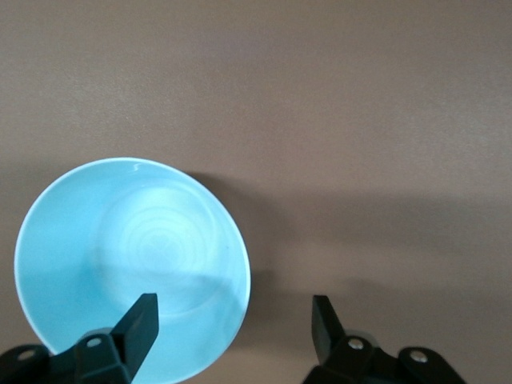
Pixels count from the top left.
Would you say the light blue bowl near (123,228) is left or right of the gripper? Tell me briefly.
To grasp the light blue bowl near (123,228), the jaws have to slide left.

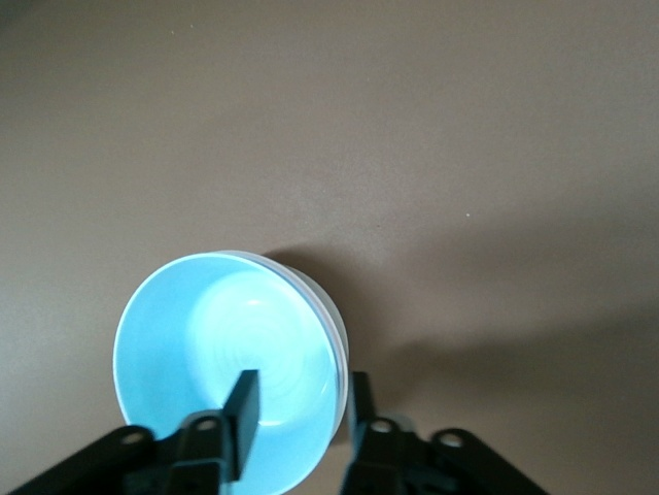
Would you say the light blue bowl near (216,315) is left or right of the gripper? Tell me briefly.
To grasp the light blue bowl near (216,315), the jaws have to slide left.

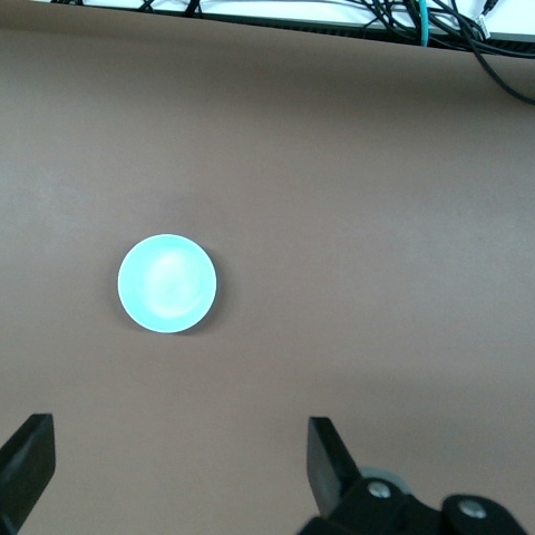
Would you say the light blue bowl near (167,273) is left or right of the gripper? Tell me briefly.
To grasp the light blue bowl near (167,273), the jaws have to slide left.

